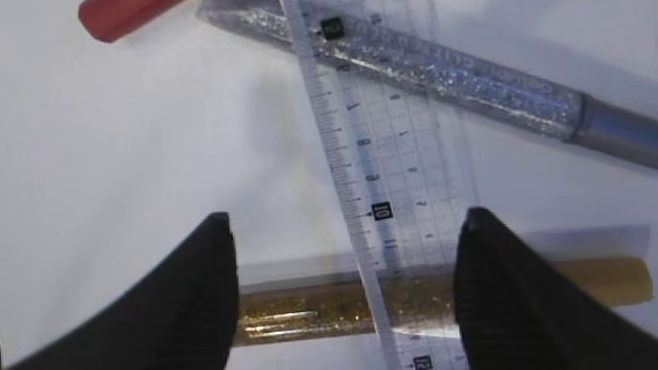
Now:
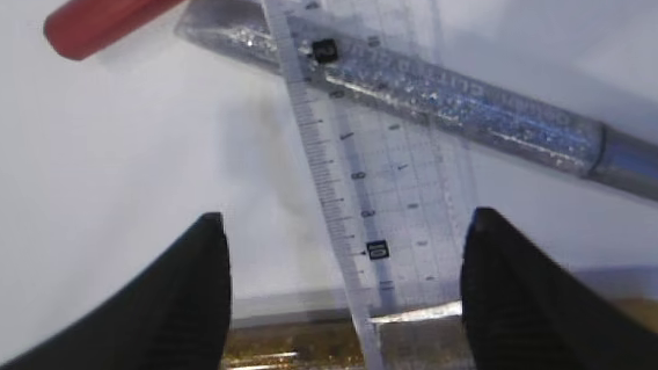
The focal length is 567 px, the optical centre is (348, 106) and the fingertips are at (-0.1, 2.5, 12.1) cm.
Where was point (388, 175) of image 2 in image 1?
[390, 141]
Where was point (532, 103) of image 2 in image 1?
[518, 74]
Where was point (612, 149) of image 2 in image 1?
[591, 114]
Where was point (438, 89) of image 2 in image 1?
[434, 63]
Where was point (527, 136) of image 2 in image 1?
[514, 103]
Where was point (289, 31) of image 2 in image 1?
[300, 12]
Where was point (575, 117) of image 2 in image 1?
[557, 87]
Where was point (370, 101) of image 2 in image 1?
[373, 74]
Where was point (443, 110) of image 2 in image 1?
[438, 81]
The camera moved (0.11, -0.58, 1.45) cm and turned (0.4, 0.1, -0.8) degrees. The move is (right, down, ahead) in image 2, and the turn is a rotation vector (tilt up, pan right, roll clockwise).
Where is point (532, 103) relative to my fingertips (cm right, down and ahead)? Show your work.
In image 1: (518, 74)
Lens distortion: small
Corrected for the turn = (518, 74) rotated by (-0.4, -0.1, 0.8) degrees = (517, 80)
Shift in y = 80 - 103 = -23 px
Pixels from centre = 80 - 106 = -26 px
Depth = (focal length * move down - pixels from centre * move ahead) / shift = (567 * (-0.58) - (-26) * 1.45) / (-23) = (-328.86 - (-37.7)) / (-23) = -291.16 / (-23) = 12.7 cm
Right of the camera = (x - centre x) * depth / focal length = (532 - 348) * 12.7 / 567 = 4.1 cm
Down from the camera = (y - centre y) * depth / focal length = (103 - 106) * 12.7 / 567 = -0.1 cm
Offset = (right, down, depth) - fingertips = (4.1, -0.1, 12.7) - (-0.1, 2.5, 12.1) = (4.2, -2.6, 0.6) cm
Between the fingers? no
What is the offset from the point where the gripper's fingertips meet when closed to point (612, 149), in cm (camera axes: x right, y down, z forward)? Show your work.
In image 1: (591, 114)
Lens distortion: small
Corrected for the turn = (591, 114) rotated by (-0.4, -0.1, 0.8) degrees = (590, 121)
Shift in y = 121 - 149 = -28 px
Pixels from centre = 121 - 106 = 15 px
Depth = (focal length * move down - pixels from centre * move ahead) / shift = (567 * (-0.58) - 15 * 1.45) / (-28) = (-328.86 - 21.75) / (-28) = -350.61 / (-28) = 12.5 cm
Right of the camera = (x - centre x) * depth / focal length = (612 - 348) * 12.5 / 567 = 5.8 cm
Down from the camera = (y - centre y) * depth / focal length = (149 - 106) * 12.5 / 567 = 0.9 cm
Offset = (right, down, depth) - fingertips = (5.8, 0.9, 12.5) - (-0.1, 2.5, 12.1) = (5.9, -1.6, 0.4) cm
Between the fingers? no
